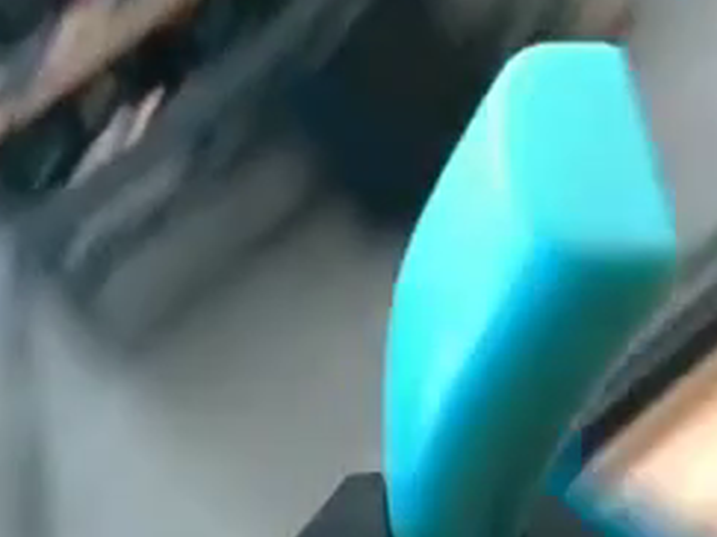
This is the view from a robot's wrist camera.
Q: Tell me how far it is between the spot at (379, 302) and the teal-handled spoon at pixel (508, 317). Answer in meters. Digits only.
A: 2.34
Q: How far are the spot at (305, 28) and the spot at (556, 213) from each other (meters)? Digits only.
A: 2.60
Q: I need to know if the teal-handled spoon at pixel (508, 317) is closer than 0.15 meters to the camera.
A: Yes
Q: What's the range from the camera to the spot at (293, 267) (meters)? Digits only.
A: 2.83
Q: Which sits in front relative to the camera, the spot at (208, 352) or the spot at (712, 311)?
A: spot at (712, 311)
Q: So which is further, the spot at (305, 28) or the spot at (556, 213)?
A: spot at (305, 28)
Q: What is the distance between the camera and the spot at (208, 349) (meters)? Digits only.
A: 2.71
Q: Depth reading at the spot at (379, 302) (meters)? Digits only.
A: 2.40
